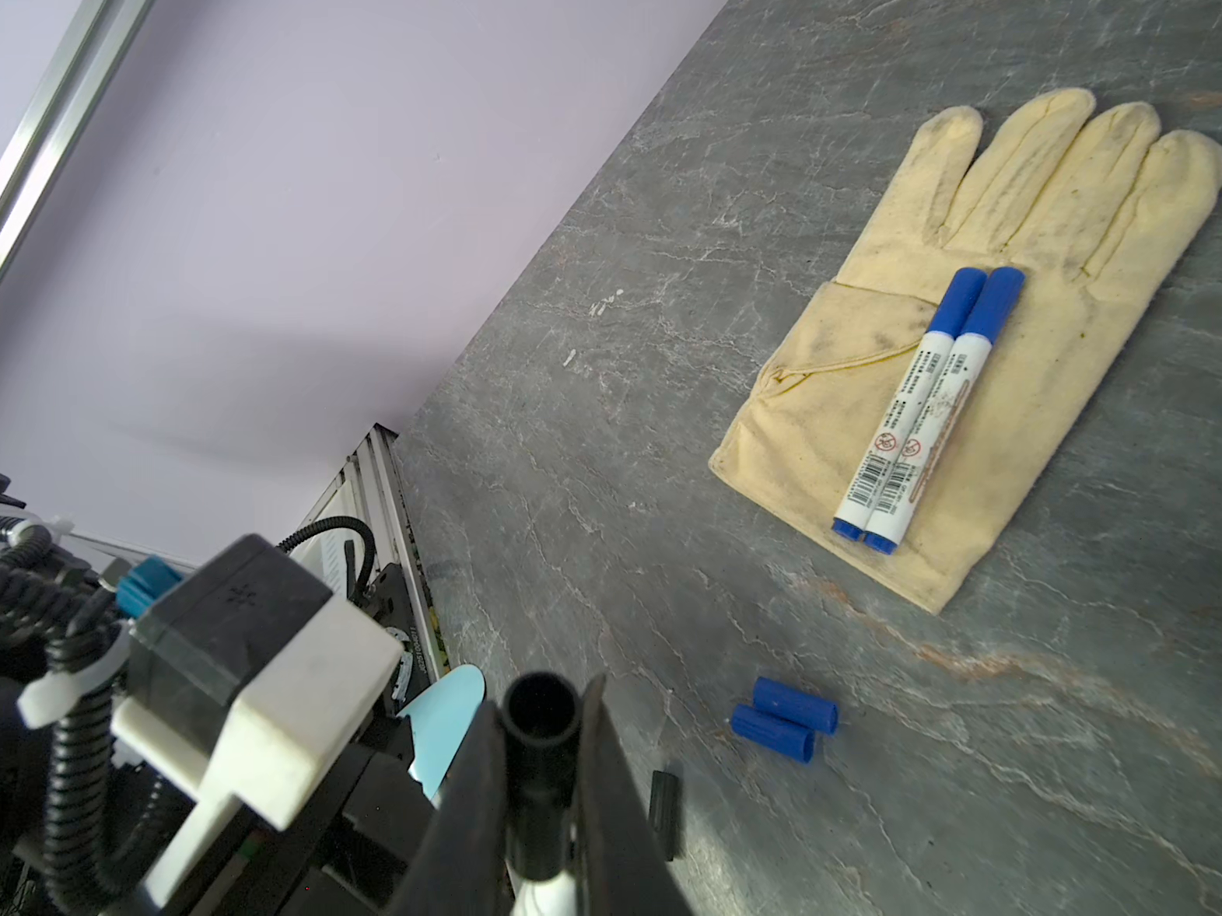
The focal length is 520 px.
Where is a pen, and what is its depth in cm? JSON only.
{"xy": [882, 451], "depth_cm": 25.0}
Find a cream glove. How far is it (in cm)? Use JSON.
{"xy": [1080, 204], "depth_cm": 24.0}
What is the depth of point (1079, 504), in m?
0.21
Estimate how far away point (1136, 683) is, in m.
0.18
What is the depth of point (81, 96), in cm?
40.6
